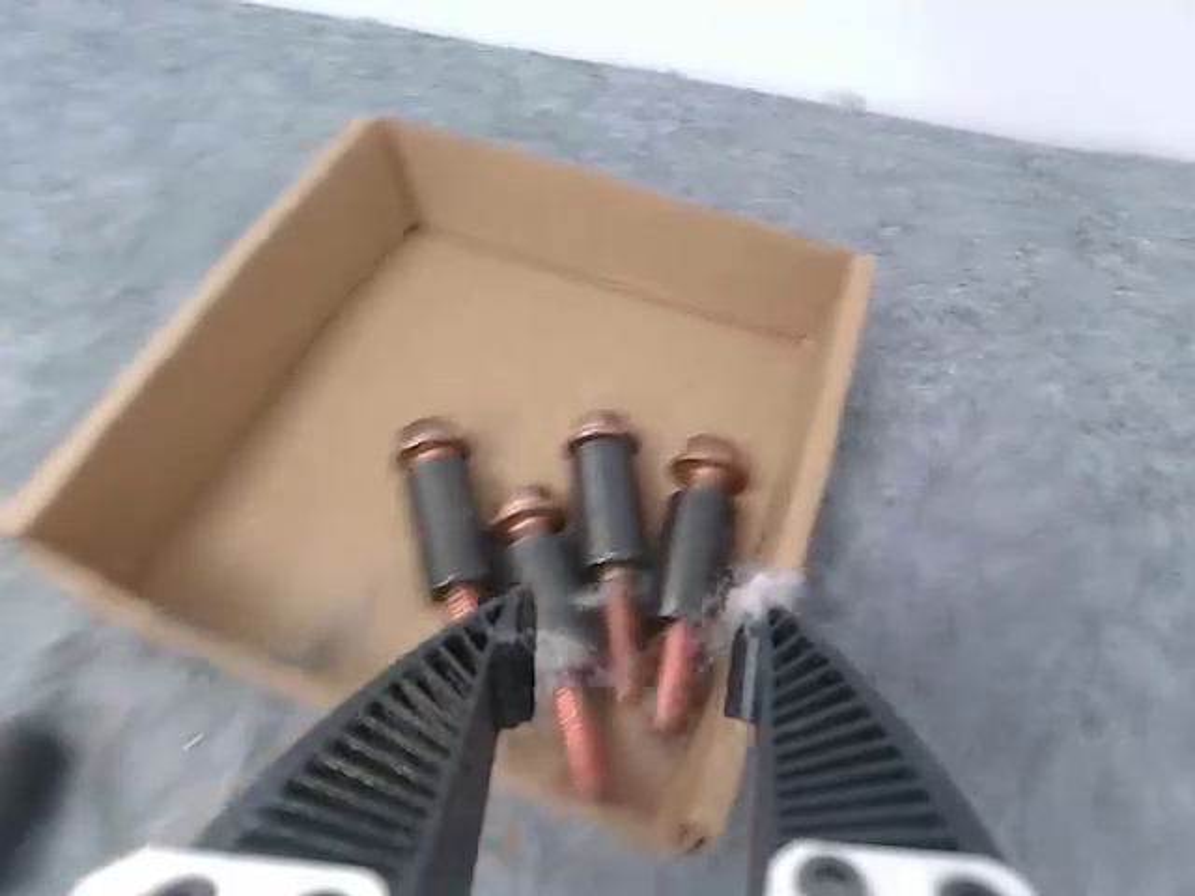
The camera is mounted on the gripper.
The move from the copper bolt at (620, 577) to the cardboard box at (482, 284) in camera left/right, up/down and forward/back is 4 centimeters left, 8 centimeters up and 6 centimeters forward.
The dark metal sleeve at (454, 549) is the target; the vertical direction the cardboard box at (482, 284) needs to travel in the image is down.
